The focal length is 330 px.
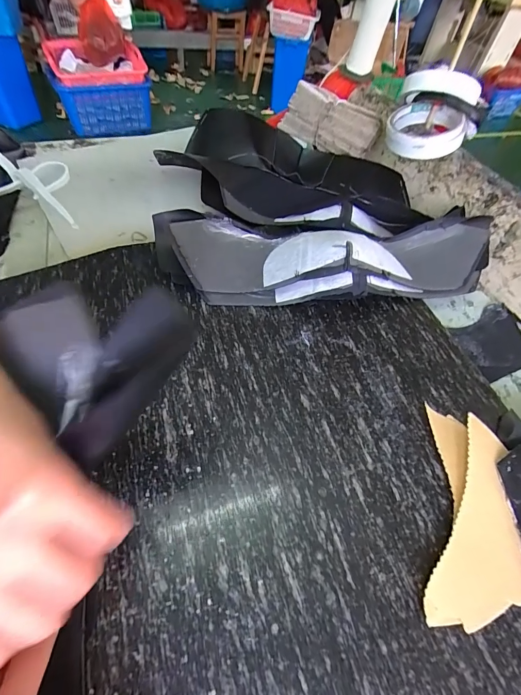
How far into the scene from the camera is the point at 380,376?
276mm

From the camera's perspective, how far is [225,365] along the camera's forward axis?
27.4 centimetres

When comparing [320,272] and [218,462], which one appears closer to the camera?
[218,462]

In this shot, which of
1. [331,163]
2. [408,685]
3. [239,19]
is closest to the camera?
[408,685]

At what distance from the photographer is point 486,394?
10.77 inches

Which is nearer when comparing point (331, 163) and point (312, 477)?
point (312, 477)

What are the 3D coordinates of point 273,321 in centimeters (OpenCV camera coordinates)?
(1.2, -2.4, 30.4)

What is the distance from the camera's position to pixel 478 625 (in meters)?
0.18

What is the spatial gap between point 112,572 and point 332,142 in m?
0.55

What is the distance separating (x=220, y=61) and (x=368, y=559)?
2368mm

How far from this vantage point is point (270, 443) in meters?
0.24

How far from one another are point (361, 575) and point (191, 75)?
2661 millimetres

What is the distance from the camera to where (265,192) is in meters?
0.43

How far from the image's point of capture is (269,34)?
150.9cm

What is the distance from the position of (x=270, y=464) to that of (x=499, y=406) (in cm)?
19.5

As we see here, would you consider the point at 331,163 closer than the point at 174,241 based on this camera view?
No

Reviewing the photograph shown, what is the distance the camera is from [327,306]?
31.7cm

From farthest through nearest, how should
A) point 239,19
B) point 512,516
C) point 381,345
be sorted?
point 239,19, point 381,345, point 512,516

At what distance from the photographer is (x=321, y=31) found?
5.705 ft

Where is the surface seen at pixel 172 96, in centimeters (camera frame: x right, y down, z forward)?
(-54.8, -156.2, 204.6)

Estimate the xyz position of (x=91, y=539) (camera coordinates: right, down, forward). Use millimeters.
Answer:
(-74, 84, 143)

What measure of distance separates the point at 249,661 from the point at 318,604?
4.5cm

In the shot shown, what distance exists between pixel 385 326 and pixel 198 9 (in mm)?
2152
